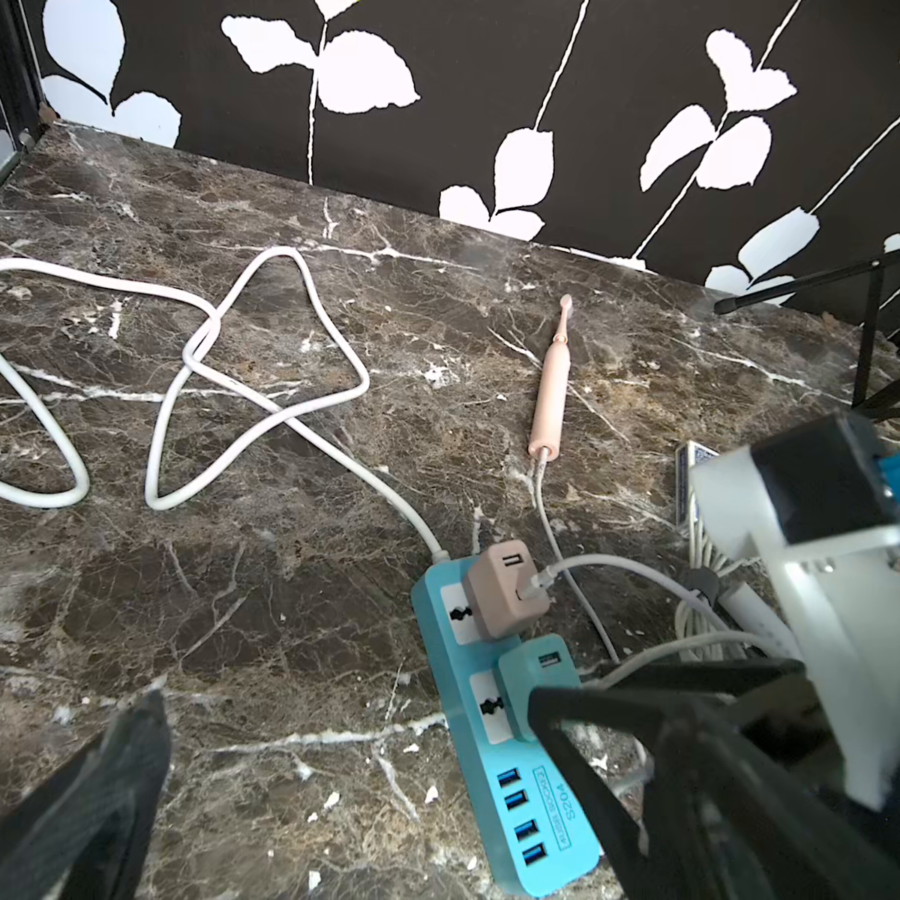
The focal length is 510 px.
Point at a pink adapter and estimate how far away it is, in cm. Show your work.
Pixel: (503, 587)
Edges: (470, 604), (536, 575)
Apparent size = √((536 - 470)² + (604 - 575)²) = 72 px
Real size ≈ 4.2 cm
Distance from the camera = focal length × real size / apparent size = 510 × 4.2 / 72 = 29.8 cm
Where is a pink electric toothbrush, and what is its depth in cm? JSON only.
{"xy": [549, 389], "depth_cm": 45.8}
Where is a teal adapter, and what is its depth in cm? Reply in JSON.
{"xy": [527, 667], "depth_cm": 25.3}
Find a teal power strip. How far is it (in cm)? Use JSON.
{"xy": [514, 786], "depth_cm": 26.1}
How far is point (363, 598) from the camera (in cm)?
32.6
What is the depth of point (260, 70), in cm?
51.6
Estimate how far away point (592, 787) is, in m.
0.176
